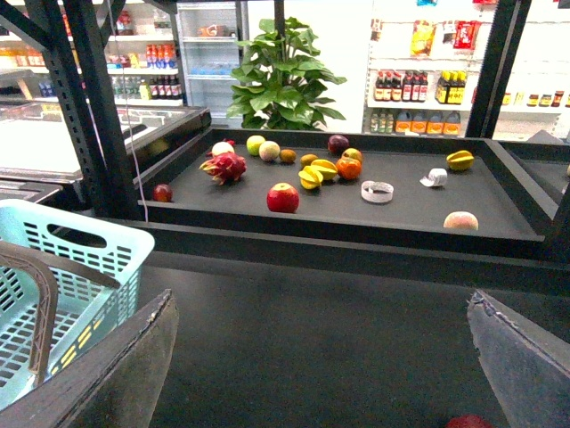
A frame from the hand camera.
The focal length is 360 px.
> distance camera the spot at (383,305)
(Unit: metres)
I'd estimate 0.706 m.
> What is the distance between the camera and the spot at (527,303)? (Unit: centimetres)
Estimated at 70.2 cm.
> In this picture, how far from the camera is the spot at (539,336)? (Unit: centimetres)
7.8 cm, roughly.
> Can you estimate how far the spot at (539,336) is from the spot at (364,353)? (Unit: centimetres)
Close to 58.1 cm.
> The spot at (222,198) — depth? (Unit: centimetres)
I'd estimate 112.8 cm.
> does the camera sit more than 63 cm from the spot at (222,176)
Yep.
